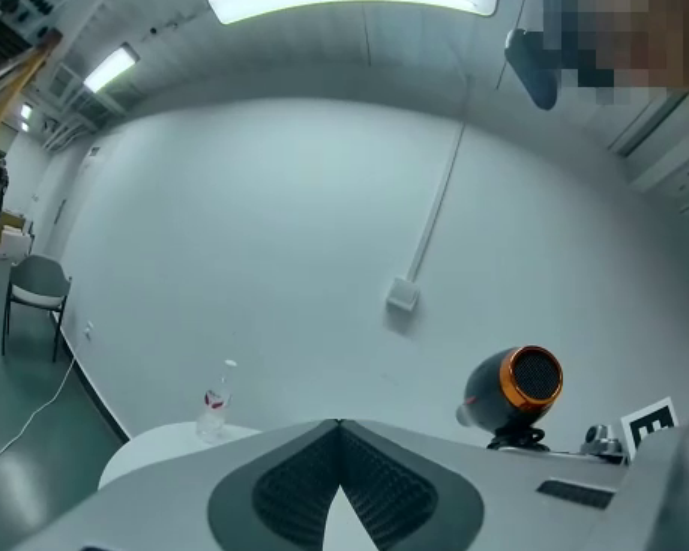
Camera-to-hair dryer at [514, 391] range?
5.9 inches
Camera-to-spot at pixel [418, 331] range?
27.2 inches
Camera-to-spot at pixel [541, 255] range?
26.7 inches
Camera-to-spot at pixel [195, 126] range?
48.9 inches
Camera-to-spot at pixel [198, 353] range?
32.1 inches
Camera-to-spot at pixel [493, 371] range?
7.2 inches
